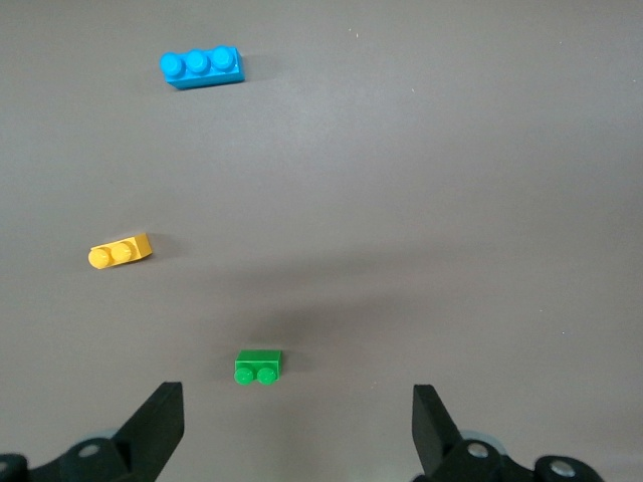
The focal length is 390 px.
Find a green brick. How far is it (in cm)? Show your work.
Position in the image: (259, 366)
Opposite edges: (235, 367), (280, 367)
Span in the image = 280 - 235 = 45 px
Actual span ≈ 6.4 cm
Depth = focal length · actual span / span in the image = 390 · 6.4 / 45 = 55.5 cm
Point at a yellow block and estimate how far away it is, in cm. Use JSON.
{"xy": [128, 250], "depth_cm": 51.4}
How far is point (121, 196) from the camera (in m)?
0.549
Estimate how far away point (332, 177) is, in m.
0.551
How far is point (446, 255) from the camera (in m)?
0.576
